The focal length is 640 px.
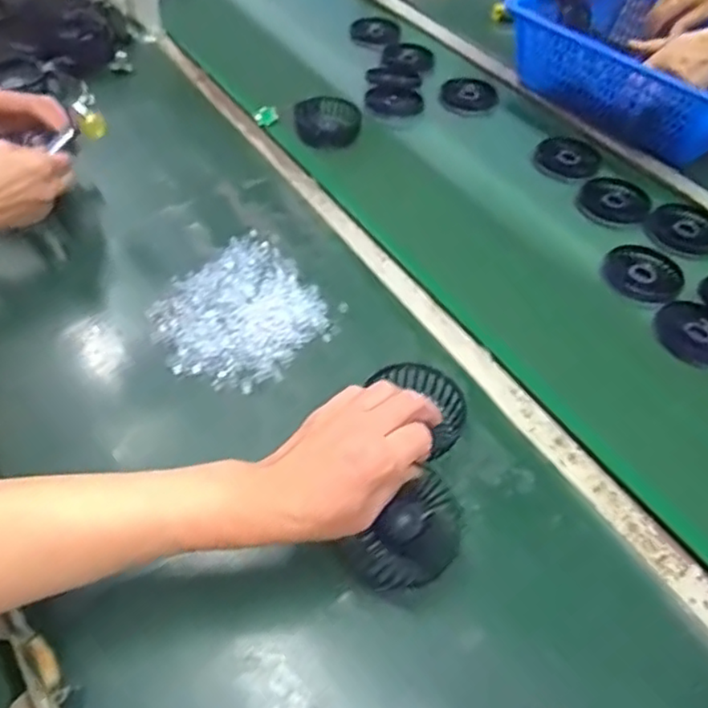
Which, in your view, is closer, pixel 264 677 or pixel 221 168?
pixel 264 677

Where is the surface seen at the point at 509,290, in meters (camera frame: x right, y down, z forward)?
(0.177, -0.072, 0.728)

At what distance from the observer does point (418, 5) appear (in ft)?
3.99

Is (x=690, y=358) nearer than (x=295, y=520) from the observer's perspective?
No

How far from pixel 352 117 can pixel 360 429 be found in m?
0.58

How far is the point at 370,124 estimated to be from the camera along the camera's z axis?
85.2cm

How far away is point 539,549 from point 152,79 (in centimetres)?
81.1

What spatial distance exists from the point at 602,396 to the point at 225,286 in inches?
15.96

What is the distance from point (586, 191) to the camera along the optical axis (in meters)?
0.81

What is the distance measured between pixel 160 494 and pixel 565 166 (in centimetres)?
68.9

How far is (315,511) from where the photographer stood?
1.271 ft

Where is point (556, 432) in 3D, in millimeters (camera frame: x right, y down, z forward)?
(180, 69, 567)

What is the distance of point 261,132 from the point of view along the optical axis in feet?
2.85

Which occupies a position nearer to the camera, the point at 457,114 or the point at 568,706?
the point at 568,706

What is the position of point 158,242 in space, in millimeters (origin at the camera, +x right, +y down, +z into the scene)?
(-221, -125, 722)

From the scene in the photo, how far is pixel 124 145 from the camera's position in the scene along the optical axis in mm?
815

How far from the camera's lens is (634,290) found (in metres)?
0.70

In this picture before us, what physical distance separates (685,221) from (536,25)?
0.37 meters

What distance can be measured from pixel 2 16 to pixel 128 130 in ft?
0.95

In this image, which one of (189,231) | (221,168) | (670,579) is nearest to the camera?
(670,579)

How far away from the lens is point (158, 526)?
0.38 m

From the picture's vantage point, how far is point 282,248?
0.70 meters

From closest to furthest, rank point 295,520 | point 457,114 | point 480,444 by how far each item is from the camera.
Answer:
point 295,520 → point 480,444 → point 457,114
